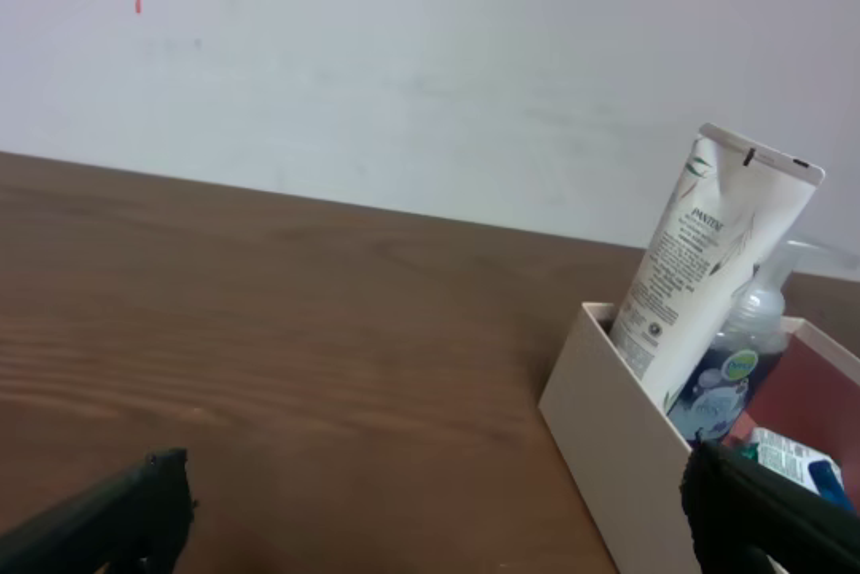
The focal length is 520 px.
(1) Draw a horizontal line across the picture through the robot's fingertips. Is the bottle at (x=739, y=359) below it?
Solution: No.
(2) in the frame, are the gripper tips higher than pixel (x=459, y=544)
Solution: Yes.
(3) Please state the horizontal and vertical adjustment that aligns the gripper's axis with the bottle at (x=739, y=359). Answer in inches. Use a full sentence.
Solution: To line the gripper up with the bottle at (x=739, y=359) in its own frame, it should move 7.5 in right and 4.1 in down.
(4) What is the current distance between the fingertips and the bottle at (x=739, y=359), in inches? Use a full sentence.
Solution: The gap between the jaw tips and the bottle at (x=739, y=359) is about 11.5 in.
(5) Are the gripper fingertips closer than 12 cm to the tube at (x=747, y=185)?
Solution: no
